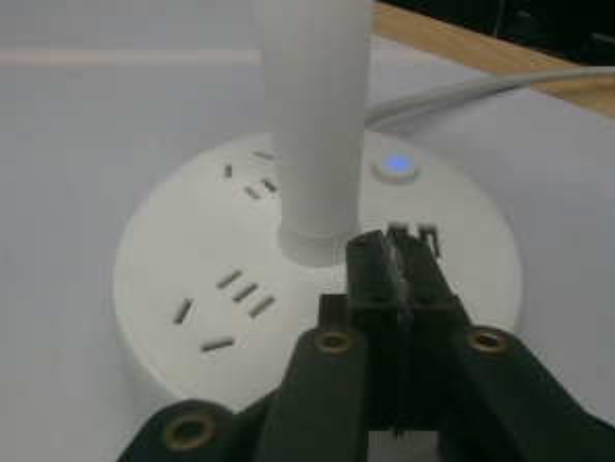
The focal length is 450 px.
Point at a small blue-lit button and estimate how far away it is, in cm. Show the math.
Location: (396, 166)
Endpoints: (373, 169), (419, 169)
Apparent size = 419 - 373 = 46 px
True size ≈ 1.5 cm
Depth = focal length * true size / apparent size = 450 * 1.5 / 46 = 14.7 cm
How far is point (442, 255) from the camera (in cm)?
12.6
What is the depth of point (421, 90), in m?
0.25
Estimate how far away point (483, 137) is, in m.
0.22
